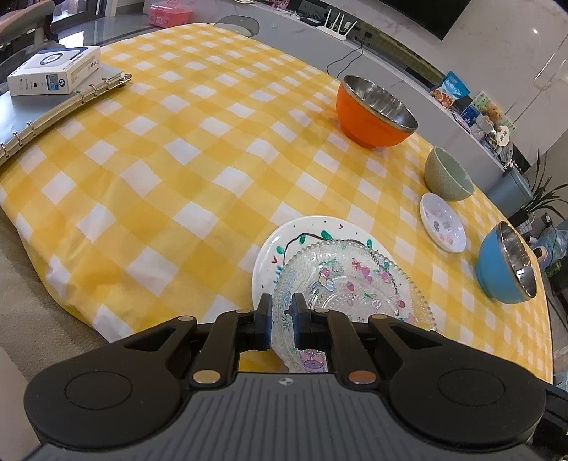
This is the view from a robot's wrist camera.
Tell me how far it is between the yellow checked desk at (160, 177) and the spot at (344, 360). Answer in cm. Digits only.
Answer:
19.9
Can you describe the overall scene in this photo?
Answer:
A black gripper reaches over a table covered with a checked cloth, close to a clear glass plate overlapping a white decorated plate. Several bowls and a small saucer are also on the table. A cluttered counter runs along the wall behind it.
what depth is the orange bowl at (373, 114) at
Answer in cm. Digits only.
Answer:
28.5
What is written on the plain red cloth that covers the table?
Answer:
The tablecloth isn't plain red; it is yellow and white checked.
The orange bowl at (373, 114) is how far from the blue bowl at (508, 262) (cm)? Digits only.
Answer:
25.3
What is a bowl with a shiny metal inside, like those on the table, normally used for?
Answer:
Holding or serving food
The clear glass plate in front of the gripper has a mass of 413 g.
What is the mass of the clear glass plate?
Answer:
413 g
